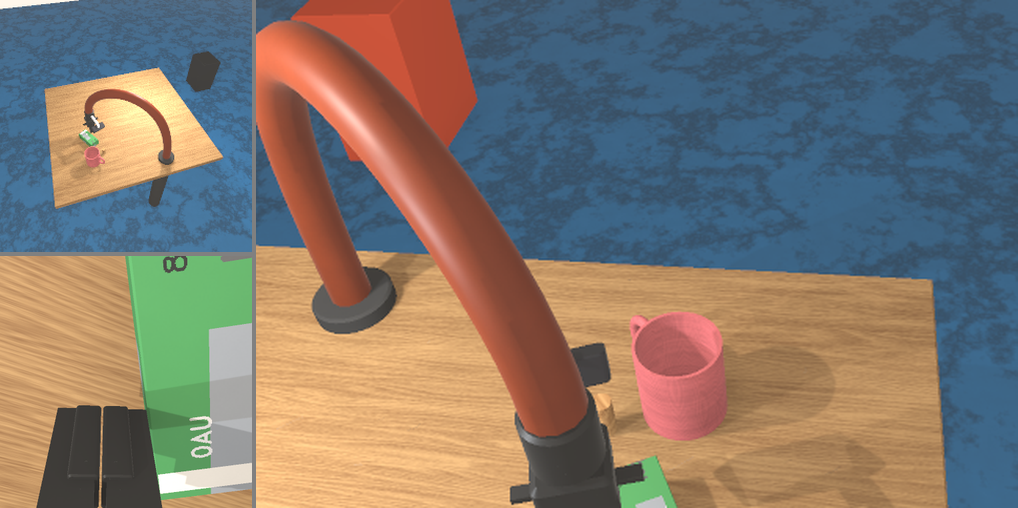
1. Please report the distance between the lens and the box at 219,348. (Unit: inches)
4.6 inches
2. Quick one: depth of the surface at 31,398 in inches?
6.6 inches
3. Compute the depth of the surface at 43,267 in camera coordinates. (Unit: inches)
5.4 inches
4. Is the surface at 50,276 nearer to the point the photo was taken from than the surface at 152,283?
nope
